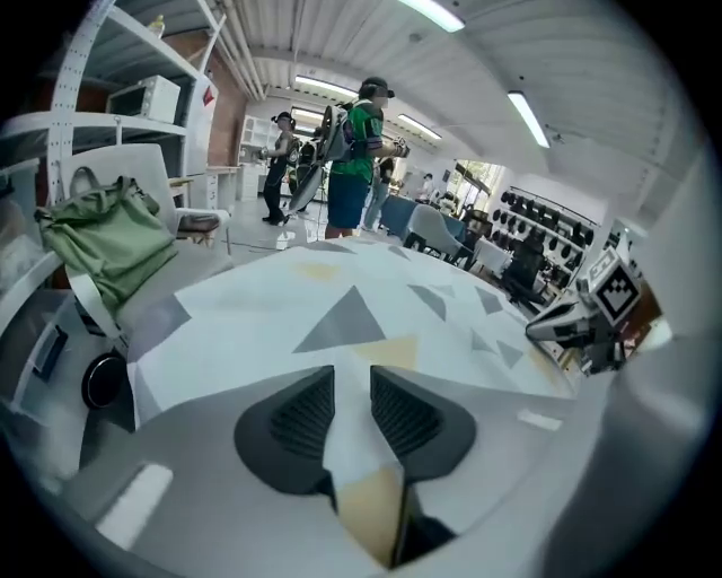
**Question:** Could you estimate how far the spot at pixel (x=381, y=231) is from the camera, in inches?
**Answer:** 132.1 in

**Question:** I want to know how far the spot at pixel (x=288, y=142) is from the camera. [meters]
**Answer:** 1.689 m

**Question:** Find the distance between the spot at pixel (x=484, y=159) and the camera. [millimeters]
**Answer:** 3213 mm

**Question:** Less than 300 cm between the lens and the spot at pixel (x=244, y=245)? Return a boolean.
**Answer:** true

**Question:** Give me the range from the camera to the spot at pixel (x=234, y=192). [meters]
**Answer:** 2.256 m

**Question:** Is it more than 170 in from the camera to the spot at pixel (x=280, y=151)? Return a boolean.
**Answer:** false

